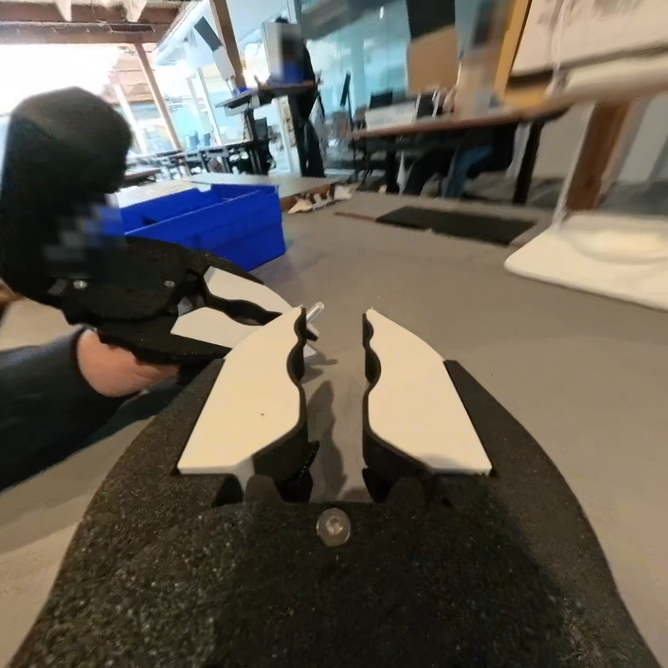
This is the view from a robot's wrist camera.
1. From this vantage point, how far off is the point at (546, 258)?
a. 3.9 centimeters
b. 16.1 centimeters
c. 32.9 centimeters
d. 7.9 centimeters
c
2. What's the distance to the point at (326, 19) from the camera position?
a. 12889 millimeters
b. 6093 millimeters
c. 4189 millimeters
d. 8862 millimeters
c
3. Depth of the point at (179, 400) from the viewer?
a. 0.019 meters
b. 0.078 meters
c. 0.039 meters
b
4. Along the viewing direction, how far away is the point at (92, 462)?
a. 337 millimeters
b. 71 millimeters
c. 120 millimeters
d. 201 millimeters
d
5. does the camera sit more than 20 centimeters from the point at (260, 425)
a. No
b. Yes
a
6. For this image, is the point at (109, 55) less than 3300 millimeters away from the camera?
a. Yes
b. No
b
